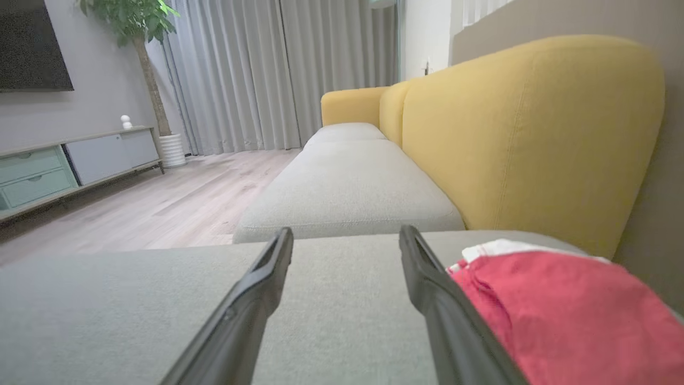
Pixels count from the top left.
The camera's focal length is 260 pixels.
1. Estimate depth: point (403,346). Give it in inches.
approx. 9.1 inches
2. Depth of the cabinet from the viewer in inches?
approx. 71.5 inches
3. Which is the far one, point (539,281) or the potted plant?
the potted plant
